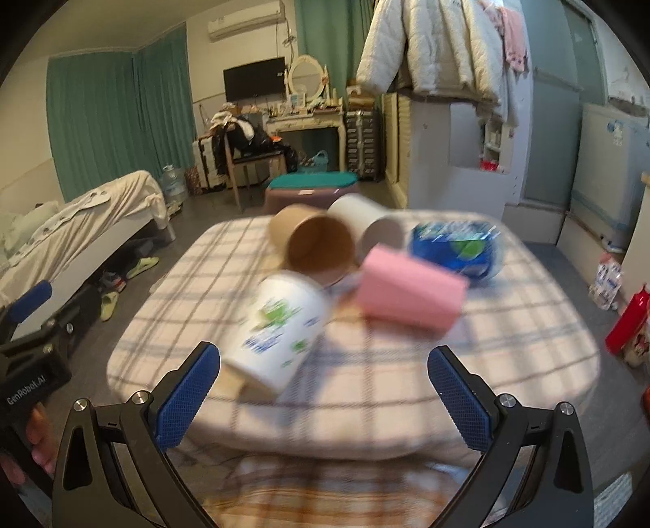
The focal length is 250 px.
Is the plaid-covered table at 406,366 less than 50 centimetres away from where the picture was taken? yes
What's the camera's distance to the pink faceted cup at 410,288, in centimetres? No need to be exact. Close to 21 centimetres.
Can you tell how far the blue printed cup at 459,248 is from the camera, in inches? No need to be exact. That's 10 inches.
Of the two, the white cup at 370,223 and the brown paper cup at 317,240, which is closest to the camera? Should be the white cup.
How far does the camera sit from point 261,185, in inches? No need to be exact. Depth: 99 inches.
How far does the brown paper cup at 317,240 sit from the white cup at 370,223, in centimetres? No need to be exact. About 9 centimetres apart.
